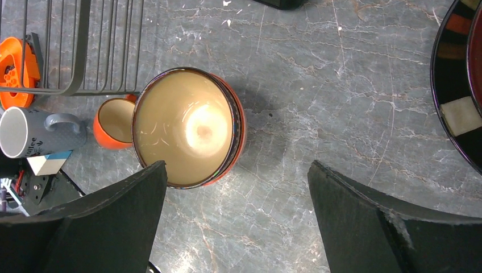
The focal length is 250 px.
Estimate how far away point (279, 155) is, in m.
0.27
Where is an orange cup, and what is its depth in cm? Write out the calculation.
Location: (112, 120)
Endpoints: (111, 149), (115, 98)
Apparent size = √((115 − 111)² + (149 − 98)²) = 51 px
True size ≈ 6.7 cm
Depth = focal length × true size ÷ apparent size = 250 × 6.7 ÷ 51 = 32.8 cm
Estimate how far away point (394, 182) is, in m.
0.23
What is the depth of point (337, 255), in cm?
10.5
